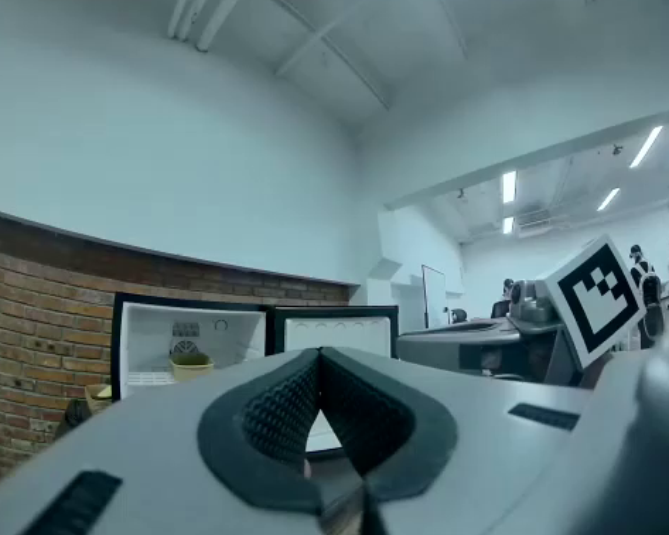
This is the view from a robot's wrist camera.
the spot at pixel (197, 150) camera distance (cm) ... 86.5
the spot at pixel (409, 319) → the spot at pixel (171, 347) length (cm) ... 247.7
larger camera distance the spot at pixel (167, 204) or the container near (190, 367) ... spot at pixel (167, 204)
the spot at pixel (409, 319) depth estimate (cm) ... 255.1
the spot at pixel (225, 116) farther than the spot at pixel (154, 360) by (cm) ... 47.6
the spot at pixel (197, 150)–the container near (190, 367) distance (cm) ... 100.8
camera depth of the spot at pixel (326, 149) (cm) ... 169.7
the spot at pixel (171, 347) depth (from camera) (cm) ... 56.5
